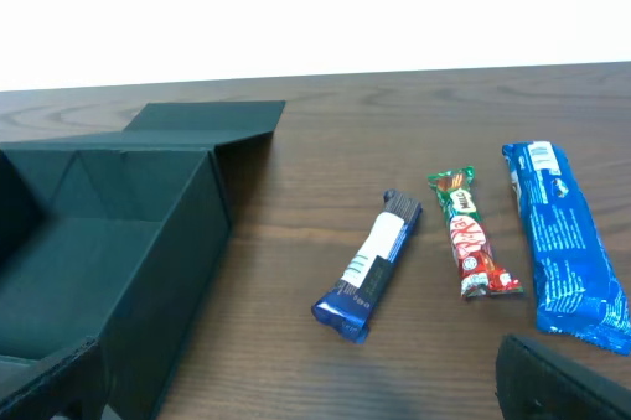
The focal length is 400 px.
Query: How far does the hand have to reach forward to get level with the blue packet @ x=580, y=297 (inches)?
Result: 4.7 inches.
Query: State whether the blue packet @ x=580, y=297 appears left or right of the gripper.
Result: Right.
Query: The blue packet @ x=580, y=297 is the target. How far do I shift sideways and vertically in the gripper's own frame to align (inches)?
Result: Right by 6.5 inches, then down by 2.6 inches.
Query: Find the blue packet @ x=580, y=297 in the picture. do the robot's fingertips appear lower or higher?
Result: Lower.
